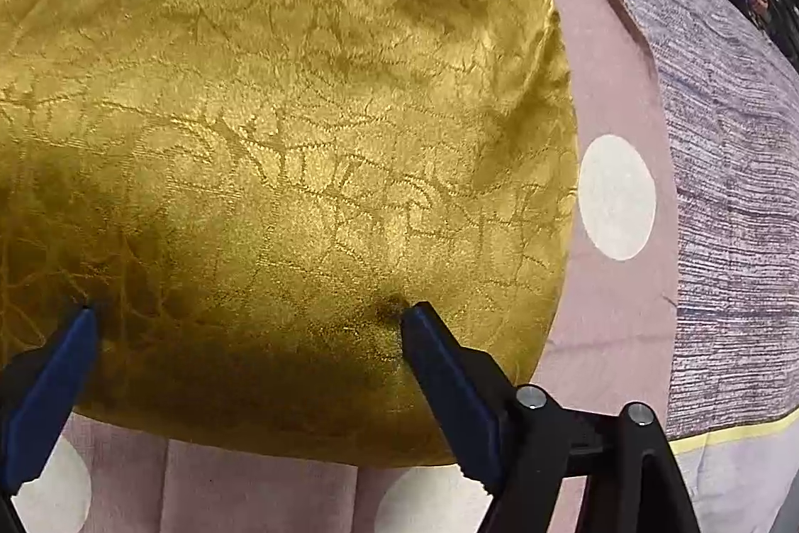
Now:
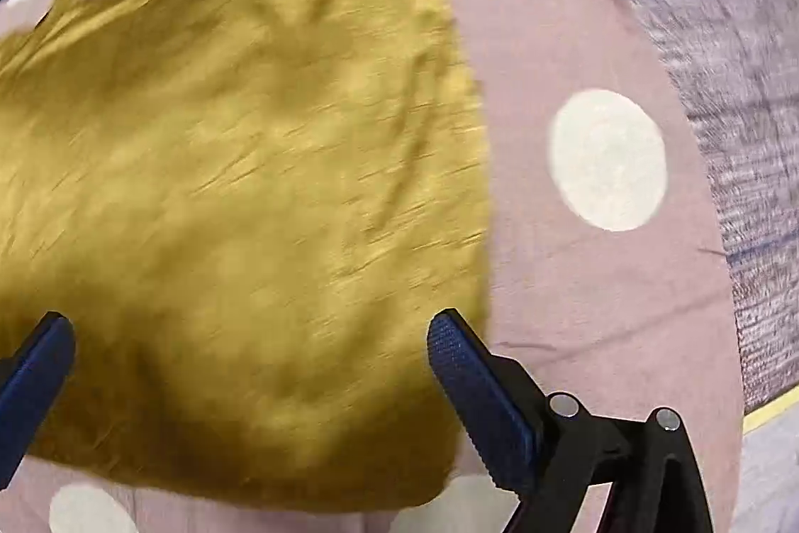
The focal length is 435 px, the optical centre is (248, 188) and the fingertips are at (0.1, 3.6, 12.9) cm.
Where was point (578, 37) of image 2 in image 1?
[614, 89]
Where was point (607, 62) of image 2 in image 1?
[631, 119]
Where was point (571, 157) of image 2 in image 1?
[590, 182]
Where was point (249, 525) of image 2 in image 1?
[227, 480]
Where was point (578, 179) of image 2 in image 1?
[592, 203]
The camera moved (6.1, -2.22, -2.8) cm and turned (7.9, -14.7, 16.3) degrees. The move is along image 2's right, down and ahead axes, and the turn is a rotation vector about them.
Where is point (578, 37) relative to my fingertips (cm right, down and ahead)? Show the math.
Match in image 1: (614, 89)
Lens distortion: too large to triangulate
Depth: about 15.5 cm
Right of the camera: about 15.9 cm
Down from the camera: about -7.2 cm
From the fingertips = (right, down, depth) - fingertips = (15.9, -7.2, 15.5) - (0.1, 3.6, 12.9) = (15.8, -10.8, 2.6) cm
Would closing now pinch that exact spot? no
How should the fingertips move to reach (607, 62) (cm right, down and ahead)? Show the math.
Match in image 1: (631, 119)
Lens distortion: too large to triangulate
Depth: about 14.6 cm
Right of the camera: about 16.9 cm
Down from the camera: about -6.0 cm
From the fingertips = (right, down, depth) - fingertips = (16.9, -6.0, 14.6) - (0.1, 3.6, 12.9) = (16.8, -9.6, 1.7) cm
Would closing now pinch that exact spot? no
